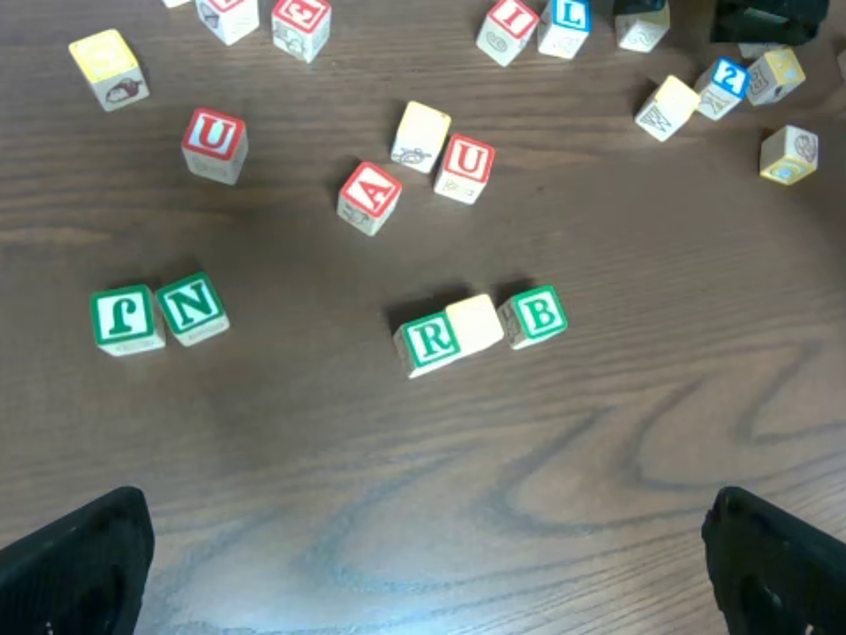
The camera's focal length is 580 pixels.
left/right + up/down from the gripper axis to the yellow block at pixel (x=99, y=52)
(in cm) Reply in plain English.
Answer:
To center the yellow block at pixel (x=99, y=52) on the tool axis, the gripper moves 19.5 cm left and 6.6 cm up.
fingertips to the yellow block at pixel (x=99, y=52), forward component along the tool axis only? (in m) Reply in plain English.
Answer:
The gripper's remaining advance to be level with the yellow block at pixel (x=99, y=52) is 0.305 m.
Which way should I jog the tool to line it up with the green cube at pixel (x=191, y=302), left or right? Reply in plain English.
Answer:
Compared with the jaws, the green cube at pixel (x=191, y=302) is off to the left.
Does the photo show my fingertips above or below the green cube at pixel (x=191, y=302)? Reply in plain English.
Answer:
The fingertips appear below the green cube at pixel (x=191, y=302) in the photo.
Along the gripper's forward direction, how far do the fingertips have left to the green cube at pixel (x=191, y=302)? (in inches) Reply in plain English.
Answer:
The approach depth from the fingertips to the green cube at pixel (x=191, y=302) is about 8.5 in.
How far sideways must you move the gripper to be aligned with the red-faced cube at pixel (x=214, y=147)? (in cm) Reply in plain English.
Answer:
The arm's lateral step to align the jaws with the red-faced cube at pixel (x=214, y=147) is 12.5 cm left.
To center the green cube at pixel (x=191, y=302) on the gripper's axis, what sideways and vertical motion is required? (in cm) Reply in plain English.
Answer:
In the end effector's frame, pointing the fingers straight at the green cube at pixel (x=191, y=302) calls for a shift of 12.8 cm left and 5.9 cm down.
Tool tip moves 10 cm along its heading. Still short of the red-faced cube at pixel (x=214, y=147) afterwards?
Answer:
yes
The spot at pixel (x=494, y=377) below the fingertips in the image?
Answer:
No.
